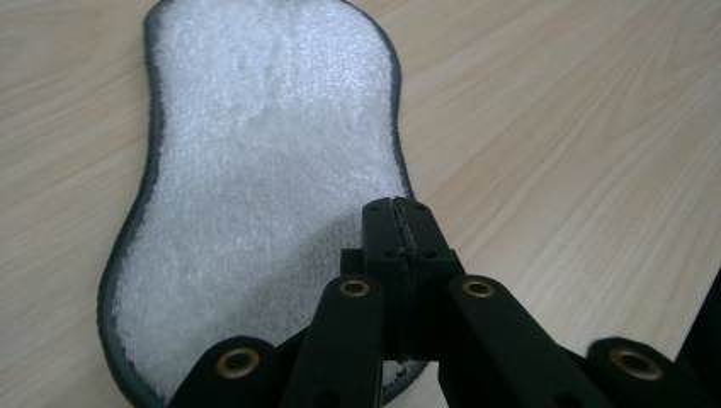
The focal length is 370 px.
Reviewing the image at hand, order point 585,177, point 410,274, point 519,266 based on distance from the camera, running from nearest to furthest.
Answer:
point 410,274 → point 519,266 → point 585,177

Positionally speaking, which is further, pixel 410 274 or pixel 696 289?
pixel 696 289

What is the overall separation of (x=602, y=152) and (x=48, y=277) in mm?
226

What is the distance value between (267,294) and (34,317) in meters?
0.072

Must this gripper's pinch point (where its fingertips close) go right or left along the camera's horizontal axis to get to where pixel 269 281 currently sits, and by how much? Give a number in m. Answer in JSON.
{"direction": "left", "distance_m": 0.034}

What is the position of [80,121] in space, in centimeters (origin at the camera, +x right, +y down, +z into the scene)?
(-10.1, -3.0, 13.2)

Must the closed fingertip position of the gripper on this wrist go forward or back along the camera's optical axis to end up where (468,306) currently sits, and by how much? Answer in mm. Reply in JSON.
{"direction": "back", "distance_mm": 48}

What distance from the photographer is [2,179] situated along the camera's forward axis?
0.119m

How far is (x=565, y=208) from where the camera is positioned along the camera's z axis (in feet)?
0.520

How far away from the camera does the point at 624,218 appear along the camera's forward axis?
163 mm

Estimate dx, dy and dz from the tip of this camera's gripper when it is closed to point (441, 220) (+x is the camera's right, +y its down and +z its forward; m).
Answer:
(0.022, -0.001, 0.031)

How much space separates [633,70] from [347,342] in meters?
0.235

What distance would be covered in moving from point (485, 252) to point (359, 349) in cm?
10.0

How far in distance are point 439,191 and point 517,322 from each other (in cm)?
9.2

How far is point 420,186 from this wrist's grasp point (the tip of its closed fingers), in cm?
4.1

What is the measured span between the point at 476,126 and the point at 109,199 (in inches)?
5.82

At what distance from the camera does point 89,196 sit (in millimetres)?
123

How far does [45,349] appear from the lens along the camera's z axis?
4.09 inches

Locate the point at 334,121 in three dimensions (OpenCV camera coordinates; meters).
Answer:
(-0.010, -0.031, 0.141)

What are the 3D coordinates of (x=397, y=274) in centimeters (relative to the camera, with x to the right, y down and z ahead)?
(0.8, 1.5, 7.8)

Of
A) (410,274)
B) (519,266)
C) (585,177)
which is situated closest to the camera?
(410,274)

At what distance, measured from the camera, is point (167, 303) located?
0.295 feet

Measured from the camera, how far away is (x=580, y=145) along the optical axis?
0.175m

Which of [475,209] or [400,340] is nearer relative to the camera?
[400,340]

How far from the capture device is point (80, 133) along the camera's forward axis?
130 millimetres

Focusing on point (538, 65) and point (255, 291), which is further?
point (538, 65)

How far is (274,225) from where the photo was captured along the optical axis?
106 mm
